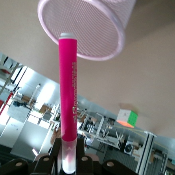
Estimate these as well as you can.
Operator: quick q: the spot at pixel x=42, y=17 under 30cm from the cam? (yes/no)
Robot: Yes.
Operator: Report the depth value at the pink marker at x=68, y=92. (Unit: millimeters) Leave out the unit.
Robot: 124
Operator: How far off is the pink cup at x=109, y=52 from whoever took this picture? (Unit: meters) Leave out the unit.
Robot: 0.177
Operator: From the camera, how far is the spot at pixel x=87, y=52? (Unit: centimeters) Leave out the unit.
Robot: 18.6
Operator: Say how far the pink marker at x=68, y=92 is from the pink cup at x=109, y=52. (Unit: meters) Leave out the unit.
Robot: 0.080
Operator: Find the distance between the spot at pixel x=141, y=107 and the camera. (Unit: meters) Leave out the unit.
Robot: 0.605
